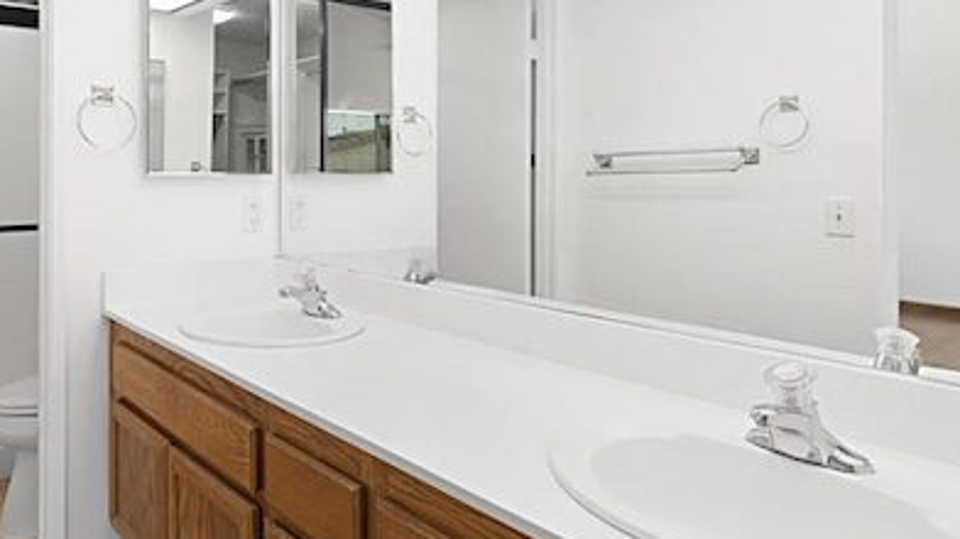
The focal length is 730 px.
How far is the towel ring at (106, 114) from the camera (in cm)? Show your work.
Opposite edges: (106, 85), (106, 151)
Real span ≈ 19.4 cm
Apparent span = 151 - 85 = 66 px
Depth = focal length · real span / apparent span = 730 · 19.4 / 66 = 214.6 cm
